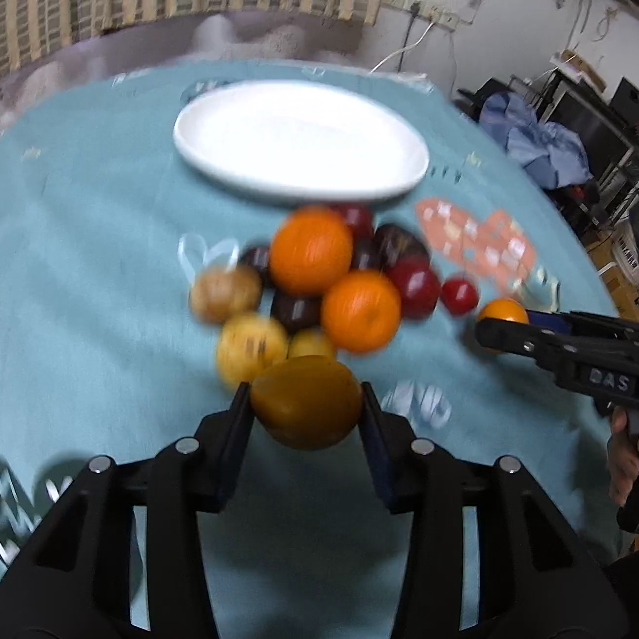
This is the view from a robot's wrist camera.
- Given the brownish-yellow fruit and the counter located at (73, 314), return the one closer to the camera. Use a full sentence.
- Comparing the brownish-yellow fruit with the counter, the nearer to the camera is the brownish-yellow fruit.
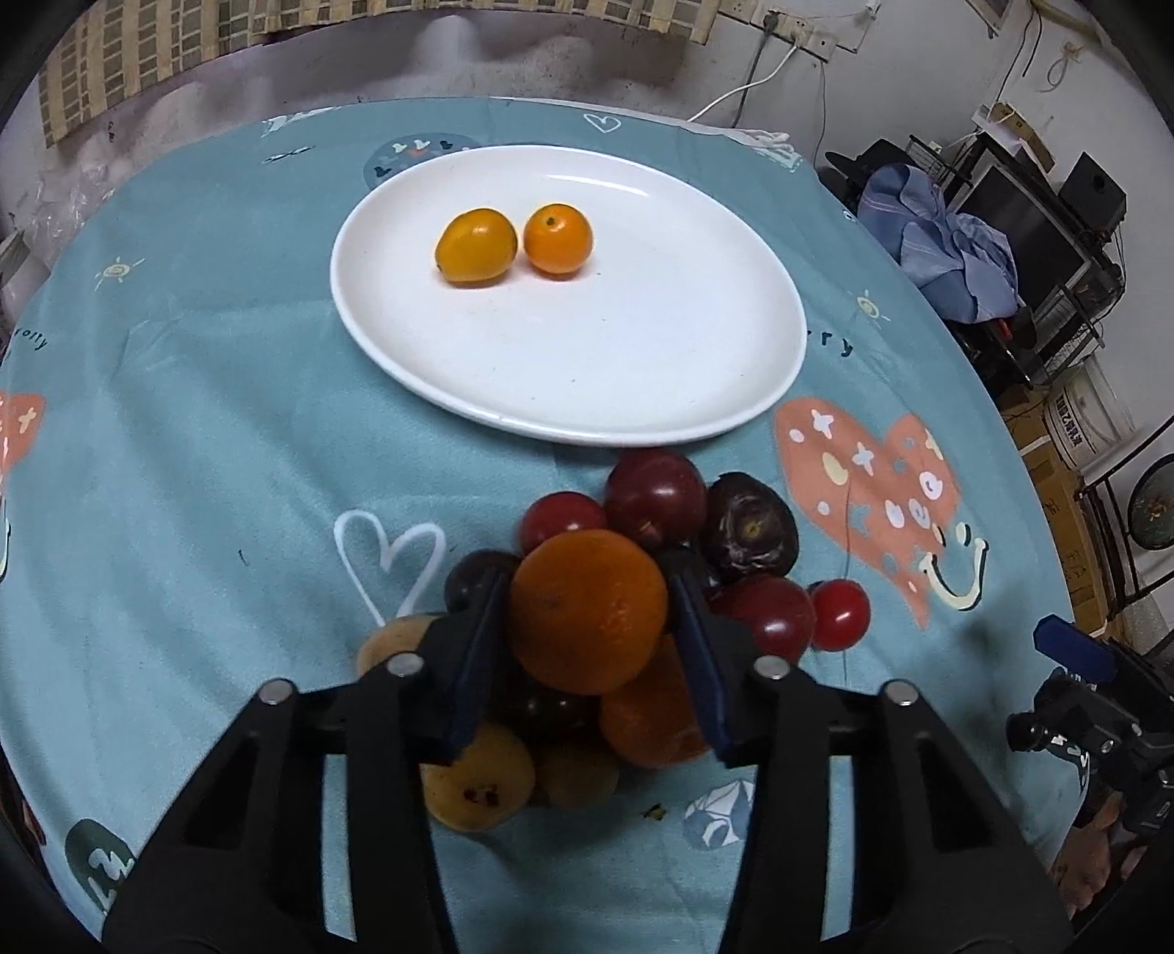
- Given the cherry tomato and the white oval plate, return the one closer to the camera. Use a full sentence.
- Comparing the cherry tomato with the white oval plate, the nearer to the camera is the cherry tomato.
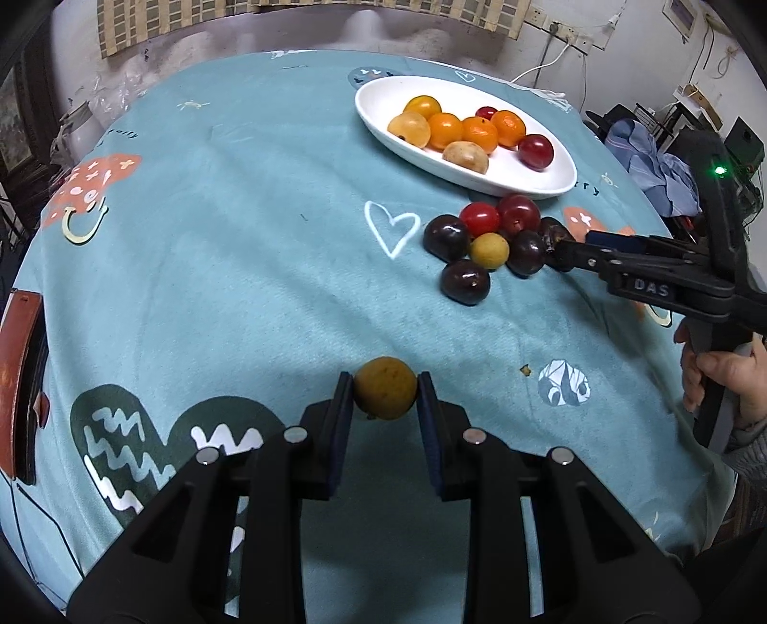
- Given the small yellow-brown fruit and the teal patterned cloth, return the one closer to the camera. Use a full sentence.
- Comparing the small yellow-brown fruit with the teal patterned cloth, the nearer to the camera is the small yellow-brown fruit.
